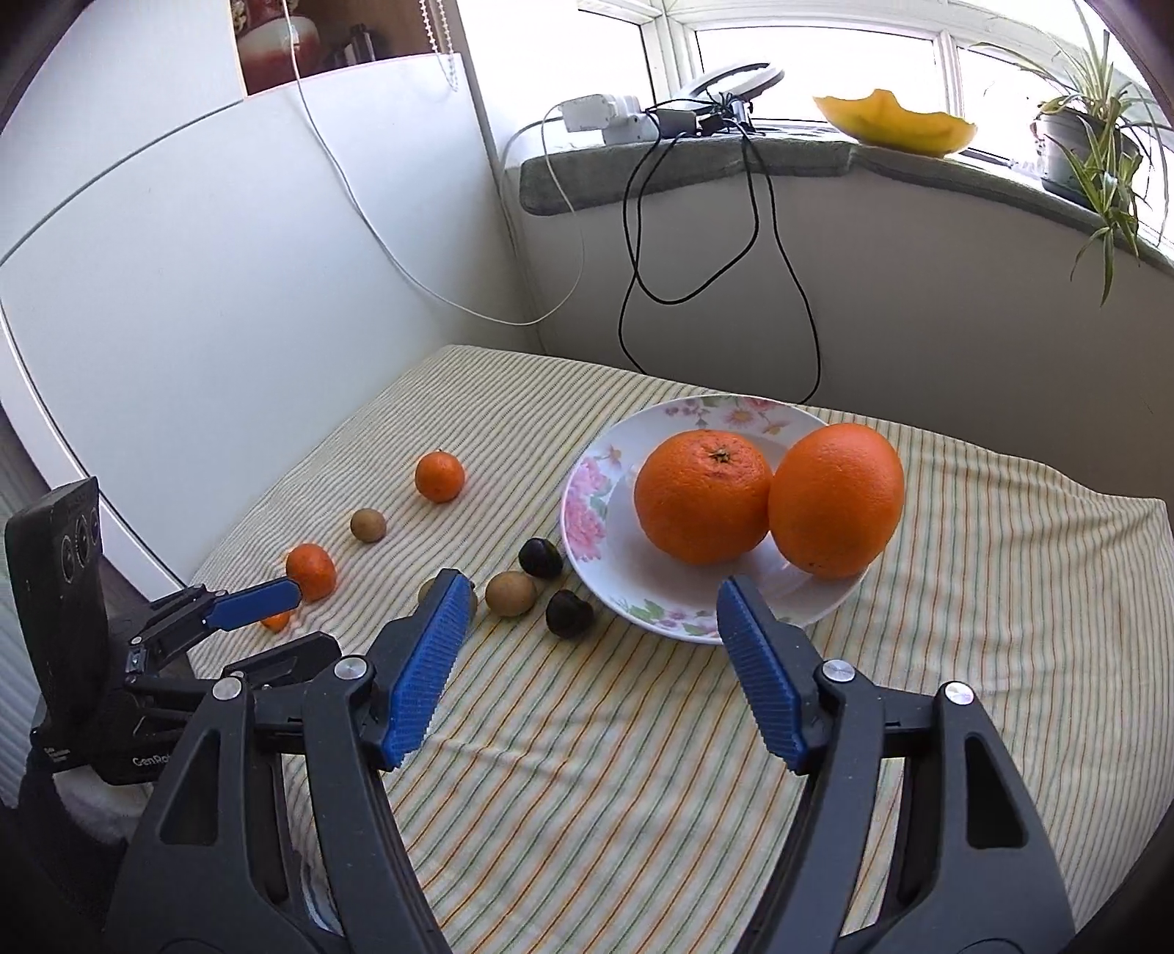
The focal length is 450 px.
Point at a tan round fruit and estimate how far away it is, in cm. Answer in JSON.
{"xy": [511, 591], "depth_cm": 22.8}
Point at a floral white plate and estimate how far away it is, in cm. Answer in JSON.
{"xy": [666, 594], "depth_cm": 21.0}
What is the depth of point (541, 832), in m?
0.142
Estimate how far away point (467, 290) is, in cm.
55.4
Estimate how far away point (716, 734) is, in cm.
16.4
